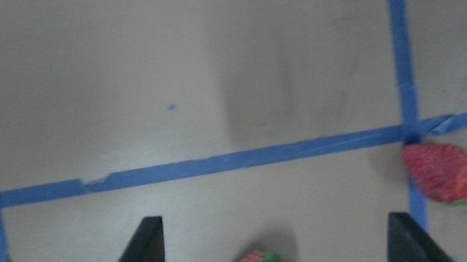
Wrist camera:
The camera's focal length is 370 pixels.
Query: How far to the left or right of where the gripper is pointing is the strawberry at (442, 170)?
A. right: 3.5 inches
B. left: 3.5 inches
Result: A
Query: Teleop check — nudging the hand 0.5 inches forward, would it still be short of the strawberry at (442, 170)?
A. Yes
B. No
Result: A
Query: How much up-down offset separates the strawberry at (442, 170) from the TCP's approach line in the tool frame? Report lengths in inches.
Result: up: 0.5 inches
